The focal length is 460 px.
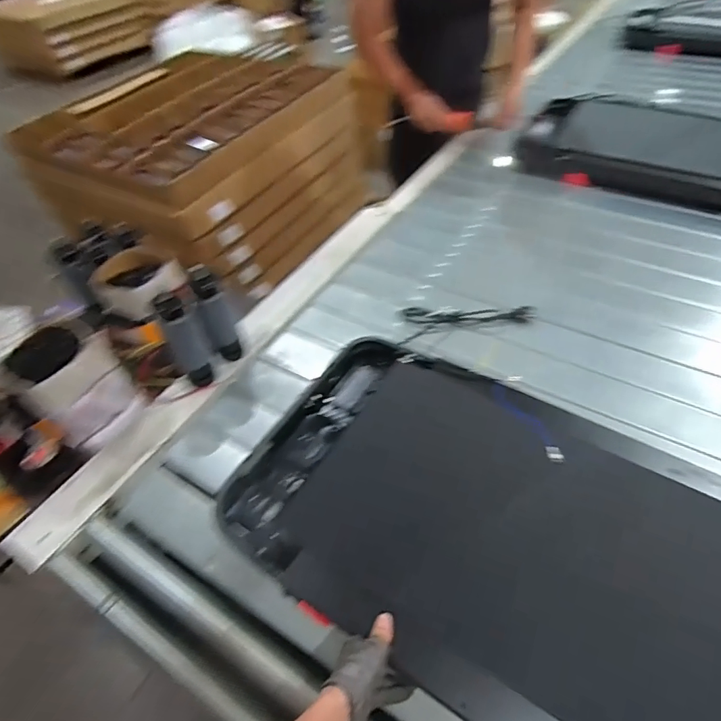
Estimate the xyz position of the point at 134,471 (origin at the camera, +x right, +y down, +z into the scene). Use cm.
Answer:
(-41.5, 20.7, 86.1)

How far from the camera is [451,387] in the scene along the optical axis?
2.675 ft

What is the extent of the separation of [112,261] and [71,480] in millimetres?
535

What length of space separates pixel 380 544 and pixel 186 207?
1.346 meters

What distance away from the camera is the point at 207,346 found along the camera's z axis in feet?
3.161

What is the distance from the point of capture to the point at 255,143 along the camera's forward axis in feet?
6.133

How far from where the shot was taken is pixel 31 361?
0.823m

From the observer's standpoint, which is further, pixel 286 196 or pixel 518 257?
pixel 286 196

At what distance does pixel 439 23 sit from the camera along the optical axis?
1.455m

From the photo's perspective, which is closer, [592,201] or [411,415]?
[411,415]

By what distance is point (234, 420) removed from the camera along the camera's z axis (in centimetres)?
92.1

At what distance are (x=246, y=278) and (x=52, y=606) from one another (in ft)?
4.154

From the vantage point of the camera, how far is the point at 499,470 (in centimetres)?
71.6

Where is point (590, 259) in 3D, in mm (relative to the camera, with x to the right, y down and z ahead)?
(580, -254, 1144)

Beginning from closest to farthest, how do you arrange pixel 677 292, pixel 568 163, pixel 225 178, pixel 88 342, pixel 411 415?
pixel 411 415 < pixel 88 342 < pixel 677 292 < pixel 568 163 < pixel 225 178

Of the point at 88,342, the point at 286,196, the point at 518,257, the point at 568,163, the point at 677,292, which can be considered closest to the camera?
the point at 88,342

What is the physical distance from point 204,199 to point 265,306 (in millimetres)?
768

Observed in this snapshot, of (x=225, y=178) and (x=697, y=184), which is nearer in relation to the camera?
(x=697, y=184)

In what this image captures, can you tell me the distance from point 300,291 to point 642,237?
0.876 m

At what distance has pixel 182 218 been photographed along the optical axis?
1.570 metres

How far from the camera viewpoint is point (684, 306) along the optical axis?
999 millimetres

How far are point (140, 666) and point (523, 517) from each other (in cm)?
121.3

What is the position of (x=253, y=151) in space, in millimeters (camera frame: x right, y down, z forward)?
(-424, -829, 1864)
